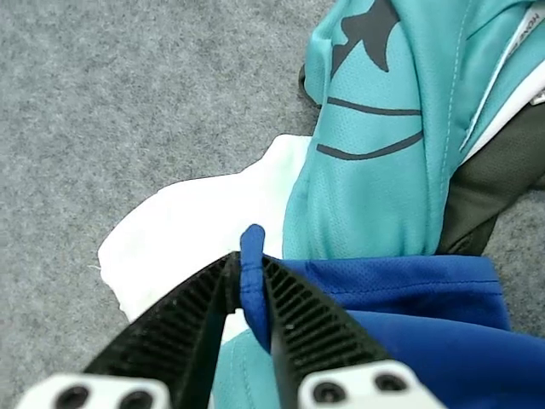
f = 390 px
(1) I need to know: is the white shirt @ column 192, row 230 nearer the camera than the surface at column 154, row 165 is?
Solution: yes
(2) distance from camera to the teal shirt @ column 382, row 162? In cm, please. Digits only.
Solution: 15.4
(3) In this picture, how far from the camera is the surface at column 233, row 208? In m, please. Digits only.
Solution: 0.192
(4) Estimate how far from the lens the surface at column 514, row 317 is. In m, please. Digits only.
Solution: 0.204
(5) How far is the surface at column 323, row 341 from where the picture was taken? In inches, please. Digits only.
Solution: 3.5
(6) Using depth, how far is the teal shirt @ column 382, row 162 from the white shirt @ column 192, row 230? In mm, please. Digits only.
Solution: 94
